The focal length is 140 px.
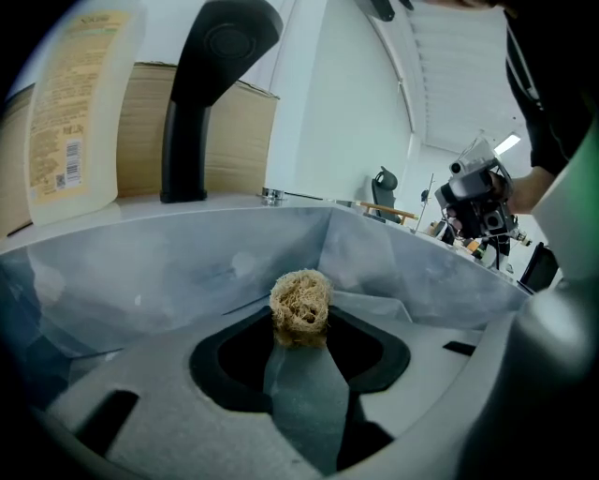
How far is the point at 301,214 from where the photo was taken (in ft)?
0.601

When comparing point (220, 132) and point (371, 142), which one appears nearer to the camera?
point (220, 132)

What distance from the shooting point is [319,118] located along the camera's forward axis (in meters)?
0.550

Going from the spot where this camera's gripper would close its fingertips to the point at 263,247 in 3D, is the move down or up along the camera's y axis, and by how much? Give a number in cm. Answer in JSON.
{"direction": "up", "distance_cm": 4.3}

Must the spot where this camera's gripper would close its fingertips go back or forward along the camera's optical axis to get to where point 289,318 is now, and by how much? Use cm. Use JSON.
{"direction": "back", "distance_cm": 1.8}

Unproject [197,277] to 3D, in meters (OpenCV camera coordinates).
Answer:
(-0.095, 0.036, 0.113)

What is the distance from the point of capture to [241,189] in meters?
0.246

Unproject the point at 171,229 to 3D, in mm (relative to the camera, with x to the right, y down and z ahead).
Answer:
(-96, -7, 86)

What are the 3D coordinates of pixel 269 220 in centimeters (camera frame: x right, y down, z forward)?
(-3.3, -1.9, 15.1)

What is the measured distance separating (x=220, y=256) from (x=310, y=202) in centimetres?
16.7

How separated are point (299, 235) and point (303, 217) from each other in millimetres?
27

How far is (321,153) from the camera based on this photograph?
65.4 centimetres

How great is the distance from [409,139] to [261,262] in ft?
12.134

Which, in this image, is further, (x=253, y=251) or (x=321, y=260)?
(x=321, y=260)

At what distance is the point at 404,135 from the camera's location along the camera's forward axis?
1786mm

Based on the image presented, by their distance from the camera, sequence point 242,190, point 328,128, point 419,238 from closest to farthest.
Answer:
point 419,238 → point 242,190 → point 328,128

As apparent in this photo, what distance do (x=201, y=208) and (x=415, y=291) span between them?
26.3cm

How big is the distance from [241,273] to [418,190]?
3884 millimetres

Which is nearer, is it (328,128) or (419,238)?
(419,238)

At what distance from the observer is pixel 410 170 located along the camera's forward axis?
2.481 meters

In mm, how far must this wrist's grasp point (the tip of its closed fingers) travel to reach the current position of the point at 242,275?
84

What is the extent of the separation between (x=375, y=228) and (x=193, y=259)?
21.8 centimetres

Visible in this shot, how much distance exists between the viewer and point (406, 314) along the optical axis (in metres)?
0.131

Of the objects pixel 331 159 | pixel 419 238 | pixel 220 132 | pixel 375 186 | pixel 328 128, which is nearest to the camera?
pixel 419 238

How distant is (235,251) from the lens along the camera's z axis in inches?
5.30

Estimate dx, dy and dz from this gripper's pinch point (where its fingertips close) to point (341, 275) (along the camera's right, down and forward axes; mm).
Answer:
(65, 11, 128)

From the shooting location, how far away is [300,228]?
0.630ft
